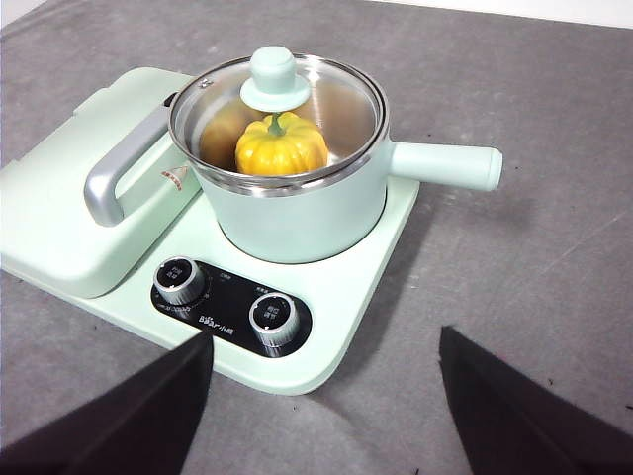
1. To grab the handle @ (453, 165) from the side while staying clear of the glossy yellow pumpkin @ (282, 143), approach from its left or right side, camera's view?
Right
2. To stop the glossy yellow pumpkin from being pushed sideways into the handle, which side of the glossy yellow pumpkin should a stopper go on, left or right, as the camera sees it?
Right
